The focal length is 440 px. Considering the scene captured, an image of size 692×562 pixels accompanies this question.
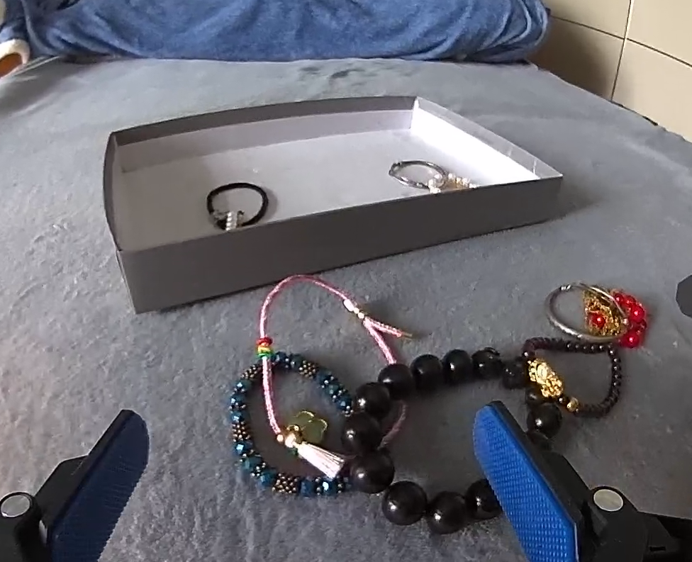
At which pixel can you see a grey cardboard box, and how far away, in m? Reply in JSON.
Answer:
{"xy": [314, 257], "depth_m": 0.217}

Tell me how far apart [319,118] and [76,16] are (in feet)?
2.607

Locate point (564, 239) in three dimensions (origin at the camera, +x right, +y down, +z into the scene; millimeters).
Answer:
(157, -30, 285)

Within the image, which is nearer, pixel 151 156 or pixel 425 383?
pixel 425 383

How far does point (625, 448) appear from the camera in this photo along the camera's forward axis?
0.149m

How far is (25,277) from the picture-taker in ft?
0.669

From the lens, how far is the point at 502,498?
8.9cm

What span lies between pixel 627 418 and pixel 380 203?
159 millimetres

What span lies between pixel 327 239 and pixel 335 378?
0.240 feet

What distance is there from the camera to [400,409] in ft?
0.533

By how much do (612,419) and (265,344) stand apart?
6.09 inches

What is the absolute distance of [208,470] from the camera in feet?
0.443

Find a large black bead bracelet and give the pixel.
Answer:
[413,499]

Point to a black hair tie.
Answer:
(239, 200)

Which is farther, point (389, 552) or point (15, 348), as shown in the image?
point (15, 348)

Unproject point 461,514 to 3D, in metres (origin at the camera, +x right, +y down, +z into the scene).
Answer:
(0.037, 0.073, 0.120)

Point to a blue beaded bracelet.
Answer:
(257, 442)

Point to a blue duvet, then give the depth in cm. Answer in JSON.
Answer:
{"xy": [299, 3], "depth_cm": 84.0}

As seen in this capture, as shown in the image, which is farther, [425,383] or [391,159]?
[391,159]

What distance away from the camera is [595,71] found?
1.344 m

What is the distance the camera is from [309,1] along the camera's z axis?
0.845 m

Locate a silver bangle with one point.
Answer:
(420, 174)

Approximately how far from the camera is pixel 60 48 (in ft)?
2.312
